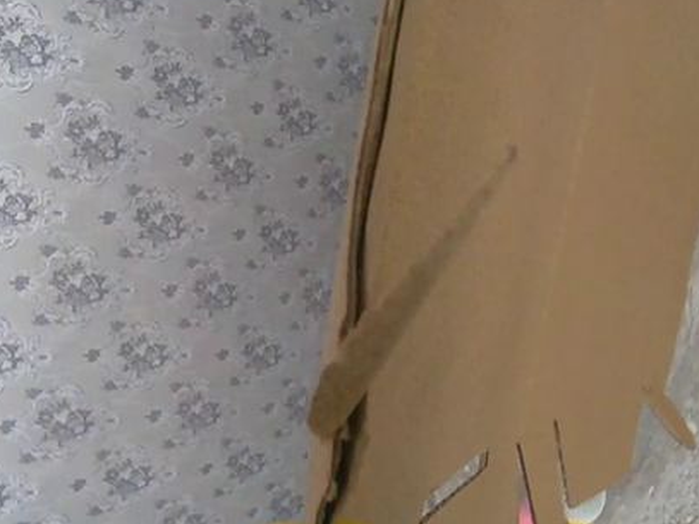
> Estimate the camera's range to pixel (222, 188).
61 centimetres.
> What's the distance from my viewpoint to pixel (193, 193)?
59 centimetres.
> Report the depth value at pixel (102, 28).
52 centimetres.
> does pixel (176, 262) exceed 110 centimetres in distance from the camera
No.
> Tell which is farther away: pixel (261, 397) or pixel (72, 4).
Pixel (261, 397).
> Give an estimate of the distance between pixel (193, 193) and pixel (176, 262).
6 centimetres.
